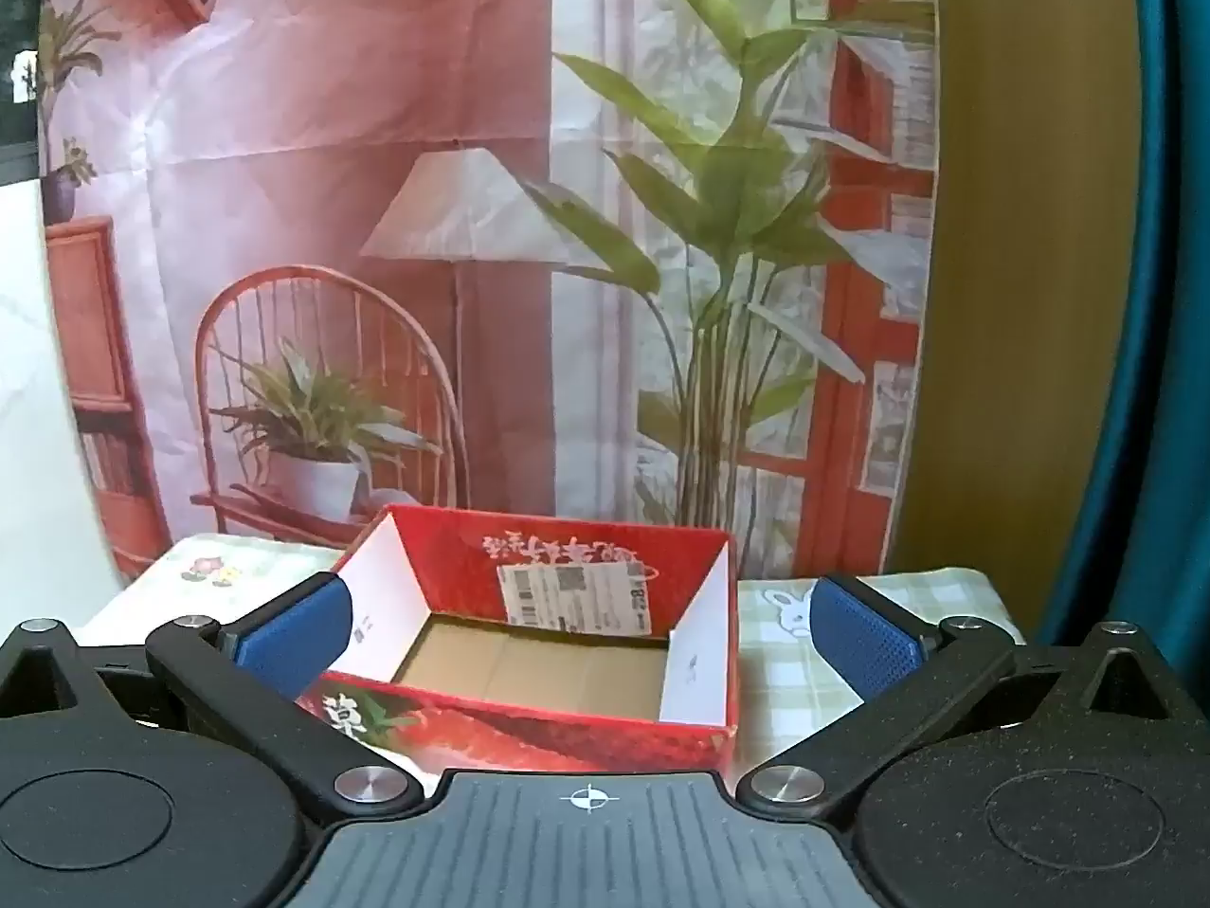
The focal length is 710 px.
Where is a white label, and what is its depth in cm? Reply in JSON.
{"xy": [595, 597], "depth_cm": 61.7}
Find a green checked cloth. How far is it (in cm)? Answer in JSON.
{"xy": [216, 575], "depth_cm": 73.7}
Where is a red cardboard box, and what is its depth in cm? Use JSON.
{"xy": [506, 640], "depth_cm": 64.0}
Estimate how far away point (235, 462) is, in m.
0.95
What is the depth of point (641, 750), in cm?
38.0
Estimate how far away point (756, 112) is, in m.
0.64
